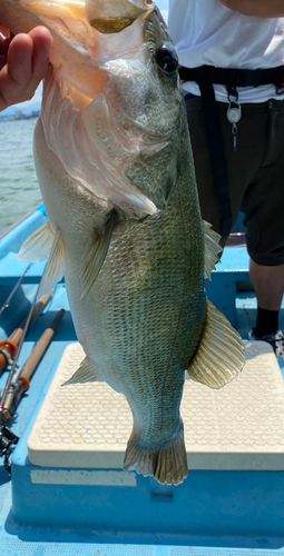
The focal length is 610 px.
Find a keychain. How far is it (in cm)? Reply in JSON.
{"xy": [234, 113], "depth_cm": 98.9}
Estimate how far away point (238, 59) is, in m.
0.953
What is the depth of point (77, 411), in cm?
87.8
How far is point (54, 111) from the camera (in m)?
0.504
